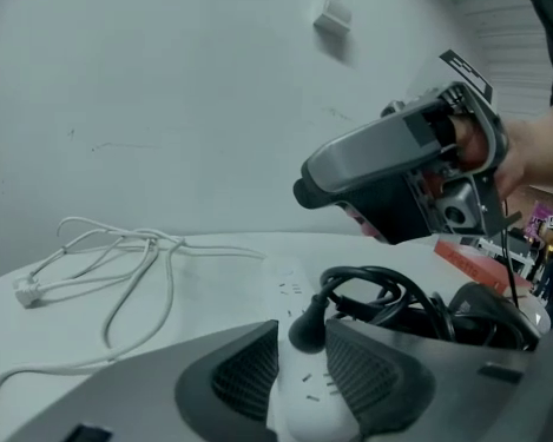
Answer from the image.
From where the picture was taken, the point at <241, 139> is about 355mm away.
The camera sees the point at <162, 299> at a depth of 179mm.
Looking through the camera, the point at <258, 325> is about 89mm away.
